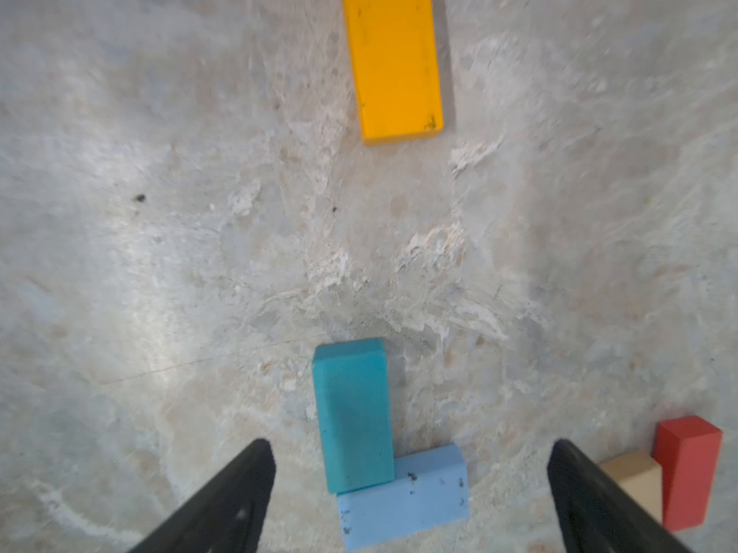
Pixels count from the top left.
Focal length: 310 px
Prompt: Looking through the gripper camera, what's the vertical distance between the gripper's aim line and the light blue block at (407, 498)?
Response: Down: 5.5 cm.

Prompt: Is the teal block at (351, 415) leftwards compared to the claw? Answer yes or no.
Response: Yes.

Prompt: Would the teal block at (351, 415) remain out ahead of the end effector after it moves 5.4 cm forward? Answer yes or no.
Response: No.

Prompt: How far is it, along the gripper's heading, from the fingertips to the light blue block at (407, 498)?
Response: 2.1 cm.

